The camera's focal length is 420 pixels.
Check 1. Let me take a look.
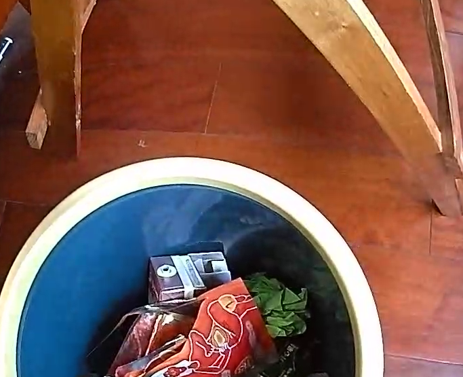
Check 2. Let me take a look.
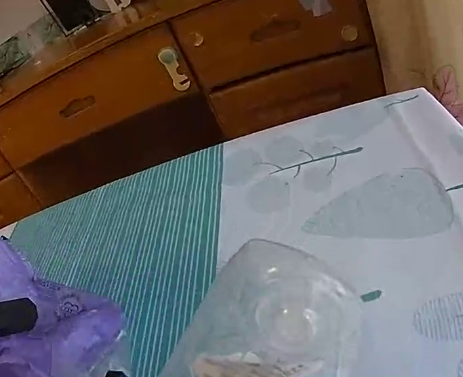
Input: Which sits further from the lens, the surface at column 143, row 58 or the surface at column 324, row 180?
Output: surface at column 143, row 58
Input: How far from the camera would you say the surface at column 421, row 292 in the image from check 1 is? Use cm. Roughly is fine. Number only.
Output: 43
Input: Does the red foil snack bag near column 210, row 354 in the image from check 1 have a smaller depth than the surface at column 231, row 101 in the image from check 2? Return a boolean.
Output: True
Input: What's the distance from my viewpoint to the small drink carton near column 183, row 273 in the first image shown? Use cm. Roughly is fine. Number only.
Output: 33
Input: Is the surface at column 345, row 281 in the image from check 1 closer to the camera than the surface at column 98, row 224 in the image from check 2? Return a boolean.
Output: True
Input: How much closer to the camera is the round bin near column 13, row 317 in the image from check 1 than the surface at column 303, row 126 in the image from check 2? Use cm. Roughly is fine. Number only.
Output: 10
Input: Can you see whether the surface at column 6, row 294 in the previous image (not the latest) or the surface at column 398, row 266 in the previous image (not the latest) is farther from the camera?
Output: surface at column 398, row 266 in the previous image (not the latest)
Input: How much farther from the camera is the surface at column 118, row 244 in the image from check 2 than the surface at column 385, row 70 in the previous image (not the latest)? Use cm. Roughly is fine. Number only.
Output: 5
